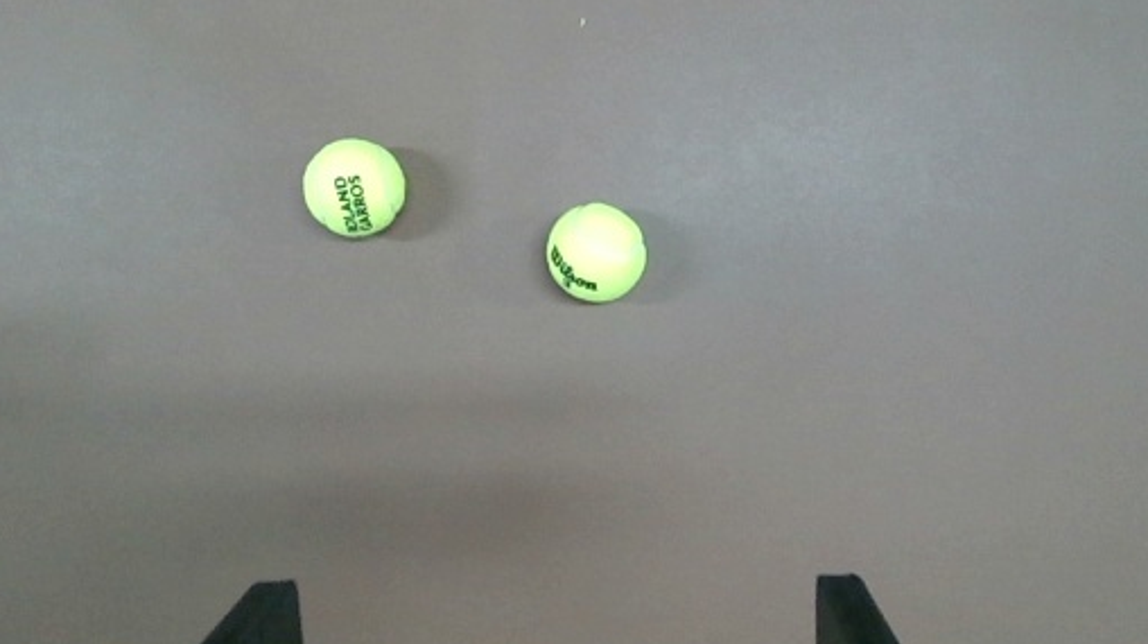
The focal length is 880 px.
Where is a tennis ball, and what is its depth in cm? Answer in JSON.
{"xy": [353, 186], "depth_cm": 58.1}
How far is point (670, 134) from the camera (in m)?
0.637
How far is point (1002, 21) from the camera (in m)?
0.630
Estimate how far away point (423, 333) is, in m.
0.644
